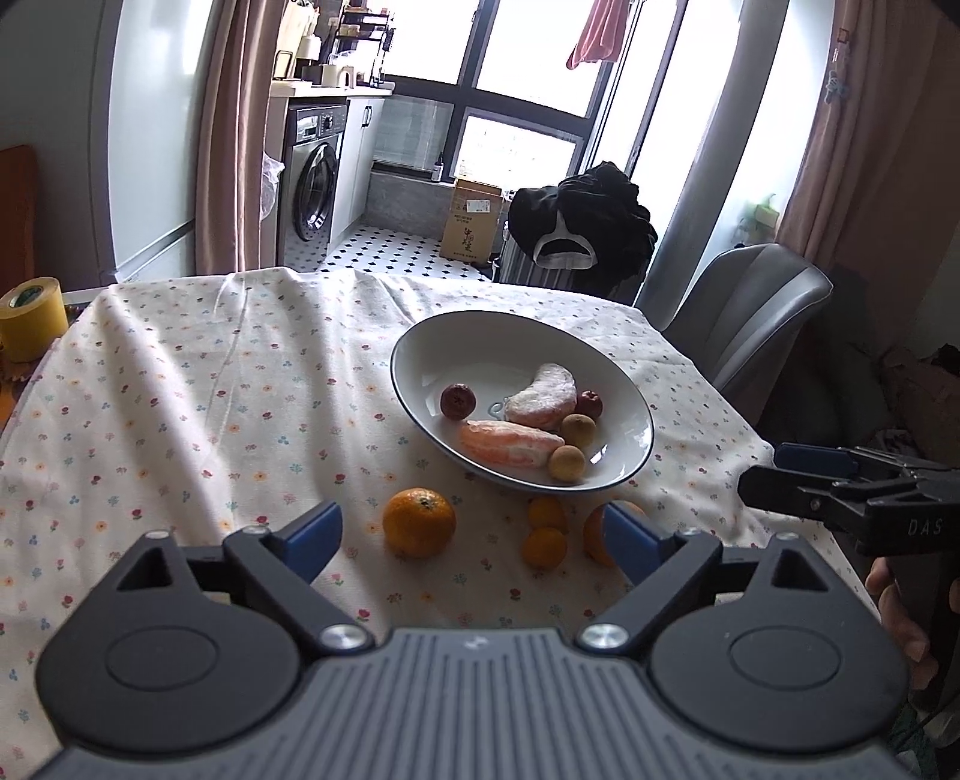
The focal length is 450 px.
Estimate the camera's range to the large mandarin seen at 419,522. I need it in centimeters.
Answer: Approx. 22.7 cm.
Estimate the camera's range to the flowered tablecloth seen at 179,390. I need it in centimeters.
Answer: Approx. 28.0 cm.
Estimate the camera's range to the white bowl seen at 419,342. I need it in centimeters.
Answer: Approx. 35.1 cm.
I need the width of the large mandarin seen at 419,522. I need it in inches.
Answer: Approx. 1.6 in.
